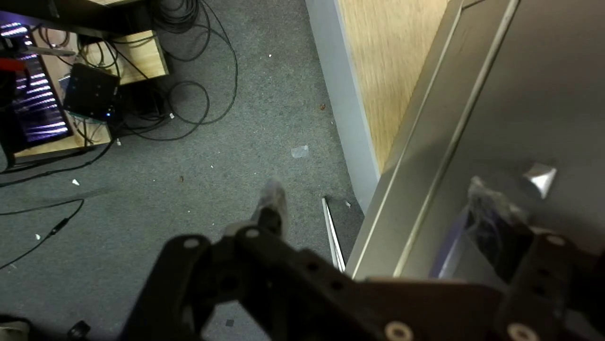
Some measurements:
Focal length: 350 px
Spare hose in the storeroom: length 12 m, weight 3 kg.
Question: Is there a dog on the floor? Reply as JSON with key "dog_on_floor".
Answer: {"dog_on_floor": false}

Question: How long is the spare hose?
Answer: 12 m

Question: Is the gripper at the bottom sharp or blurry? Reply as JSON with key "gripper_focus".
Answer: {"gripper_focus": "blurry"}

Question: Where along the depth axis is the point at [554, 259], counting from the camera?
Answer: 10.0 centimeters

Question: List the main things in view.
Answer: Black cables, grey floor, lit screen, wooden surfaces, tweezers-like metal tool, black gripper

